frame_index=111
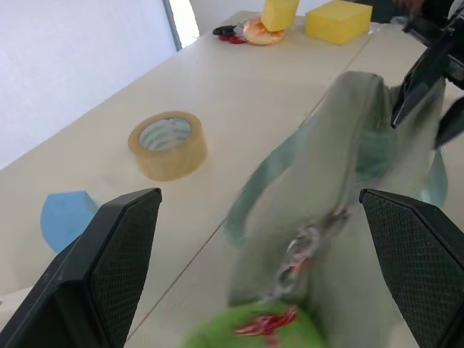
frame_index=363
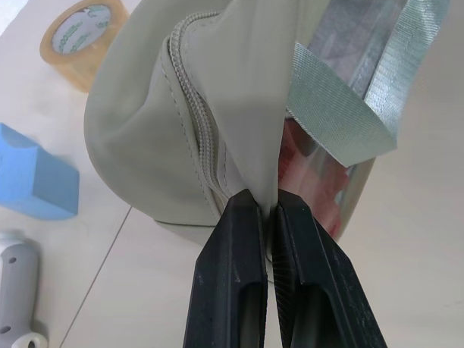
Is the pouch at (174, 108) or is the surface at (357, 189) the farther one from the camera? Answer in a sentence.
The surface at (357, 189) is the more distant one.
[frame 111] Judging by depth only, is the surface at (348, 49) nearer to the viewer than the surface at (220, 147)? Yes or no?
No.
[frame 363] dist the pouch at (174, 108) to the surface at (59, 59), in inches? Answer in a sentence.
It comes to 11.5 inches.
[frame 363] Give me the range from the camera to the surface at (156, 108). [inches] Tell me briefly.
Somewhere near 4.2 inches.
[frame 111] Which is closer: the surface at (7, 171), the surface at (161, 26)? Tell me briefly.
Going with the surface at (7, 171).
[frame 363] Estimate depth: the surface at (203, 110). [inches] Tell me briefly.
3.9 inches, roughly.
